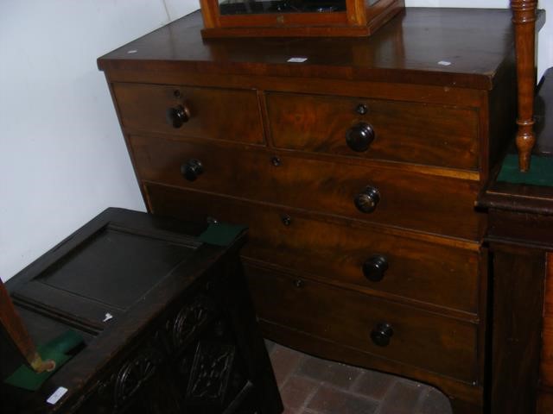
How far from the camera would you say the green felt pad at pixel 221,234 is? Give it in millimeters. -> I'd estimate 2393 mm.
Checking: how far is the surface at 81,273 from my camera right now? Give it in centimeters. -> Its depth is about 237.7 cm.
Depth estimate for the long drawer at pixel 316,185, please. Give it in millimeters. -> Looks like 2330 mm.
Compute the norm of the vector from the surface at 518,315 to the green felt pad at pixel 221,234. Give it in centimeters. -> Straight line: 76.8 cm.
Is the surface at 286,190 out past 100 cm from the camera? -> yes
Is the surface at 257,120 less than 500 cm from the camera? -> yes
